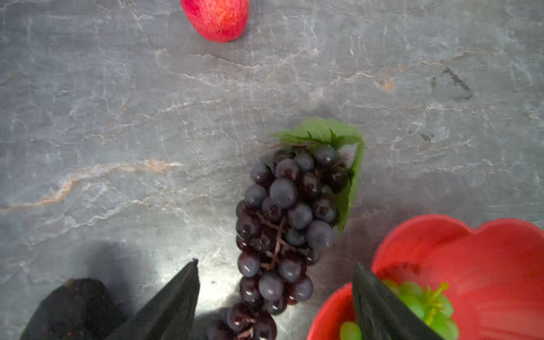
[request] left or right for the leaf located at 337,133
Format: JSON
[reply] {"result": "right"}
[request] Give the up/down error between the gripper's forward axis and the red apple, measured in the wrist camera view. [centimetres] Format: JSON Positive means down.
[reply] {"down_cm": -11.6}
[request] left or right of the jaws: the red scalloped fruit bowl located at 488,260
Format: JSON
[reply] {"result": "right"}
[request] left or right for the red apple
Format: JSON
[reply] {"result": "left"}
